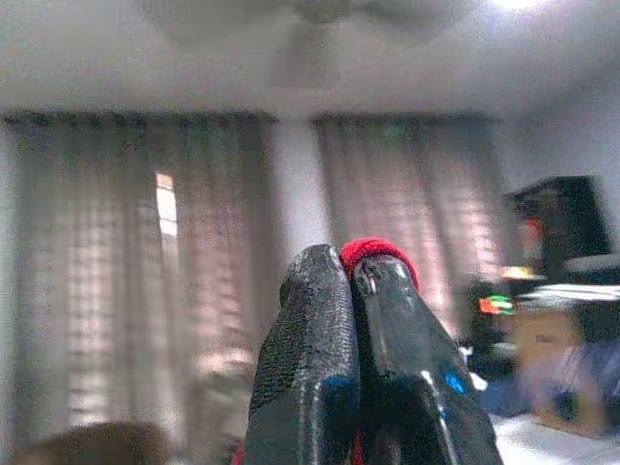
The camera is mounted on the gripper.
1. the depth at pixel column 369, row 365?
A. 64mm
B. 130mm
A. 64mm
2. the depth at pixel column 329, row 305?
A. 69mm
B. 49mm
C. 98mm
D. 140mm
A. 69mm
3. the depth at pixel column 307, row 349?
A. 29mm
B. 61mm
B. 61mm
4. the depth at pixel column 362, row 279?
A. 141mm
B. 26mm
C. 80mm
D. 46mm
C. 80mm
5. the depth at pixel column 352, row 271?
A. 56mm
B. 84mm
B. 84mm
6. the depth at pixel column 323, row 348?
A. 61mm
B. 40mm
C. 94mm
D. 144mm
A. 61mm
